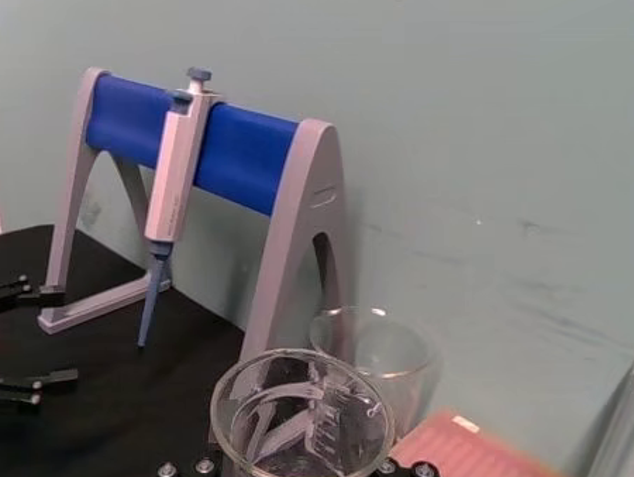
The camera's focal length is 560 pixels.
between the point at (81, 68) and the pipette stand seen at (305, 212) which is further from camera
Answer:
point at (81, 68)
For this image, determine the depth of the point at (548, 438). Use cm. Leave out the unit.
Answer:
42.8
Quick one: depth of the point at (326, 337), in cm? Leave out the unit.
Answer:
45.3
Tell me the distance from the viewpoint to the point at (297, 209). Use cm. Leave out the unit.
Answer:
38.0
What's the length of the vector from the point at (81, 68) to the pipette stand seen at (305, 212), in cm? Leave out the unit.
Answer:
49.5
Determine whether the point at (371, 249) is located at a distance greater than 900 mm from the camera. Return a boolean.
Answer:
false
